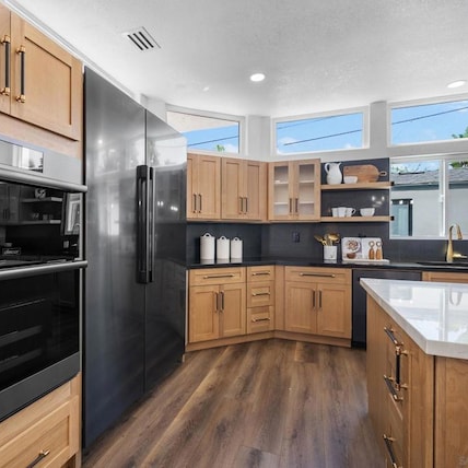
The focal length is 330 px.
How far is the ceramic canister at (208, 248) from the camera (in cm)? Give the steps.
Edge pixels: (207, 232), (207, 263)
Actual size ≈ 37.7 cm
Size in pixels = 263 − 232 = 31 px
Depth = focal length × actual size / size in pixels = 330 × 37.7 / 31 = 401.3 cm
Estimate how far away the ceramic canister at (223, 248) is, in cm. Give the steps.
Edge pixels: (223, 235), (223, 261)
Actual size ≈ 33.0 cm
Size in pixels = 261 − 235 = 26 px
Depth = focal length × actual size / size in pixels = 330 × 33.0 / 26 = 418.8 cm
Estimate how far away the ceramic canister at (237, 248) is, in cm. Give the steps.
Edge pixels: (236, 236), (236, 262)
Actual size ≈ 33.4 cm
Size in pixels = 262 − 236 = 26 px
Depth = focal length × actual size / size in pixels = 330 × 33.4 / 26 = 423.9 cm
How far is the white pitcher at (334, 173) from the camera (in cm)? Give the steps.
Edge pixels: (333, 162), (333, 184)
Actual size ≈ 28.0 cm
Size in pixels = 184 − 162 = 22 px
Depth = focal length × actual size / size in pixels = 330 × 28.0 / 22 = 420.0 cm
